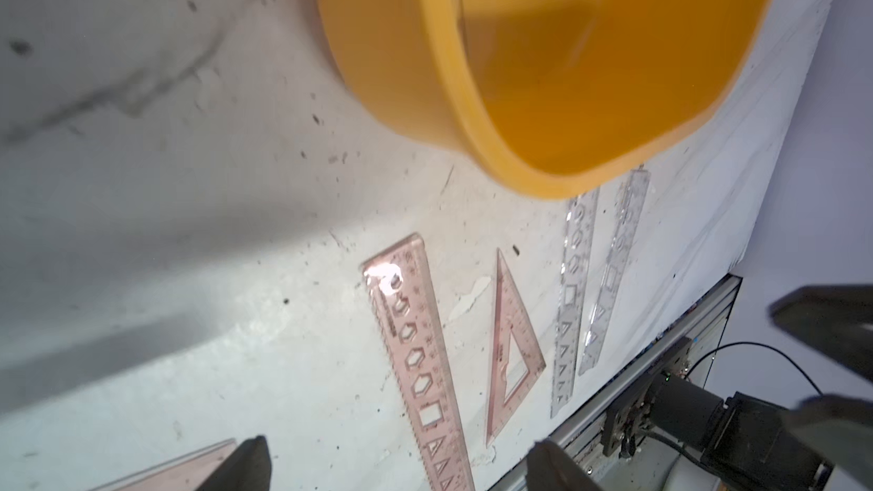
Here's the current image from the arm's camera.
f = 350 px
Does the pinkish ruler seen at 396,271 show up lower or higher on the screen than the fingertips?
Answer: Higher
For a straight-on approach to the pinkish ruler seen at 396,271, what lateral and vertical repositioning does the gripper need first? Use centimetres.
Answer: Left: 0.3 centimeters, then up: 1.4 centimeters
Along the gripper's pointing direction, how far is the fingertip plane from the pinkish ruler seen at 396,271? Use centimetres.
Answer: About 7.3 centimeters
